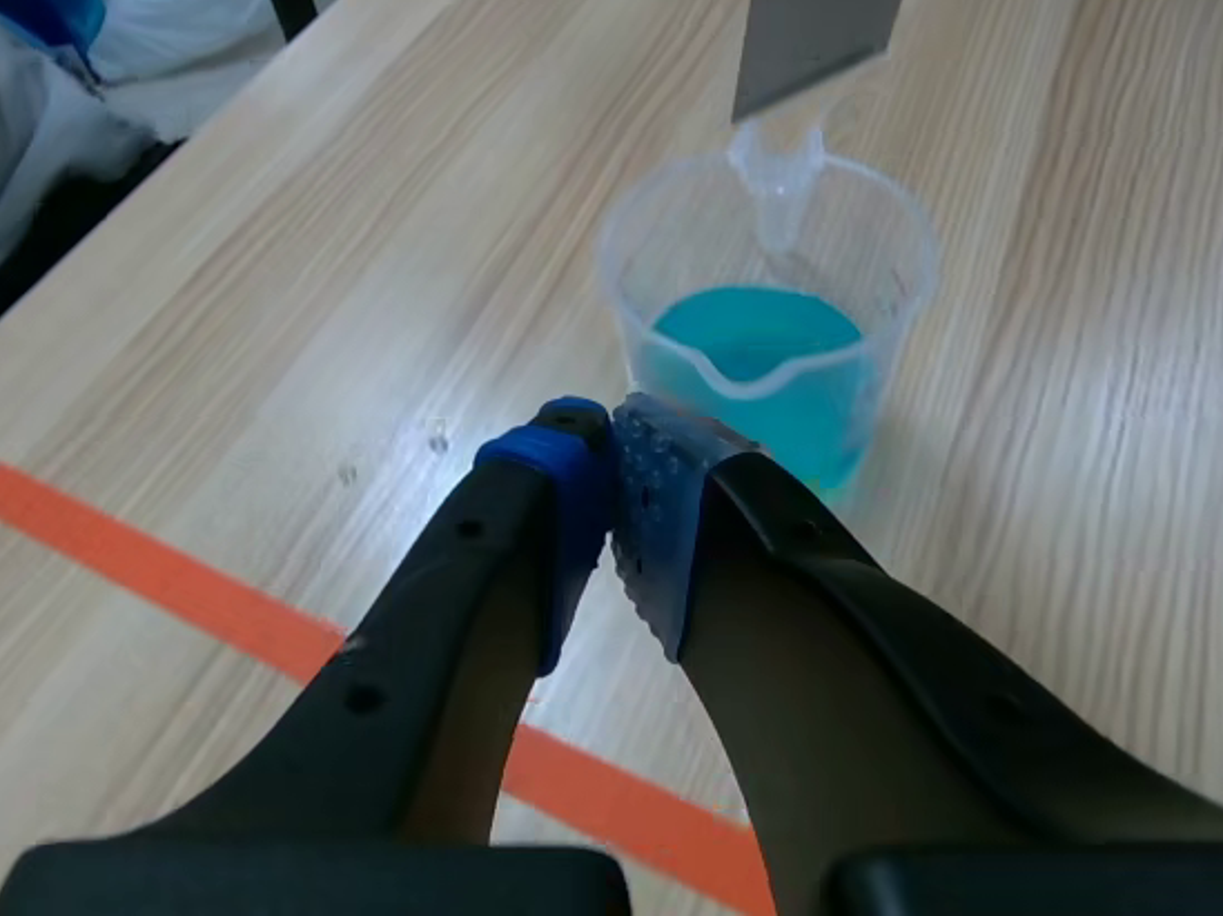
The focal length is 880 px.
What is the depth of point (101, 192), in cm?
65.8
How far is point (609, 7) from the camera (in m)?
0.49
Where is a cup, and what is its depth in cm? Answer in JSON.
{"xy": [769, 268], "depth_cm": 30.1}
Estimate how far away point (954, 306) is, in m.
0.33
